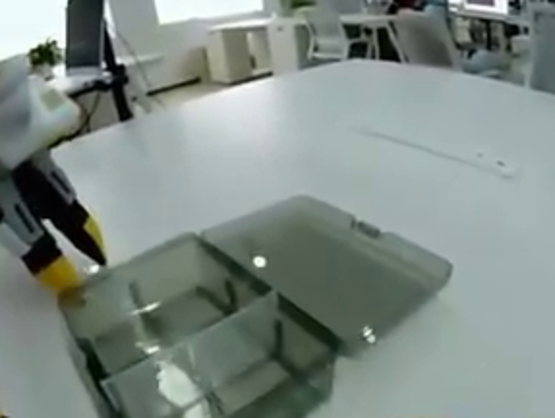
(1) Checking: how far is the spot at pixel (149, 14) from my camera right now?
Solution: 4.585 m
(2) Checking: how far is the spot at pixel (186, 74) from my camera right now?
Solution: 5.095 m
(3) Checking: how far is the spot at pixel (146, 142) from my camera right now?
Solution: 0.700 m
(4) Checking: how far is the spot at pixel (343, 111) from my camera right now?
Solution: 0.741 m
